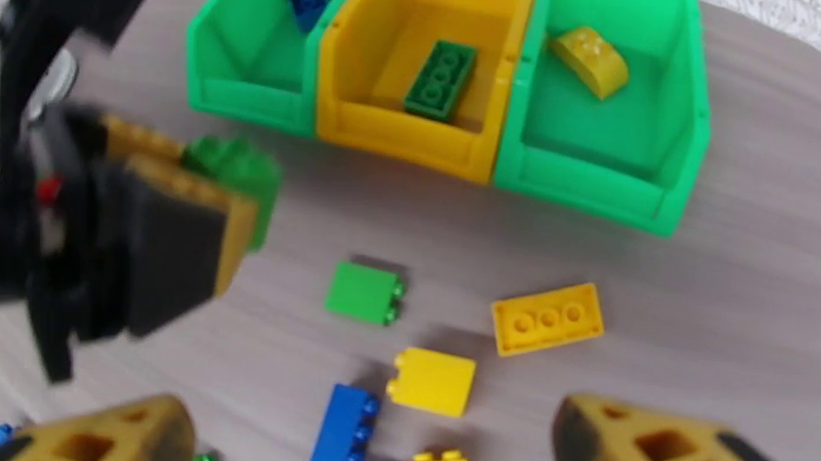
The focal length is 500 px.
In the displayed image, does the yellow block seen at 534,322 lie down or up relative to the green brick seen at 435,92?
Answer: down
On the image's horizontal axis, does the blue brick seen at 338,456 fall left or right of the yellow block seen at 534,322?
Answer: left
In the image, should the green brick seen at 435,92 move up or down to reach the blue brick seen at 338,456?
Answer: down
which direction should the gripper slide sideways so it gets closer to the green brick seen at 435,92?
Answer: right
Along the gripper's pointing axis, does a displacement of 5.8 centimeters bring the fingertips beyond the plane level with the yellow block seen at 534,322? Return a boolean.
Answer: false
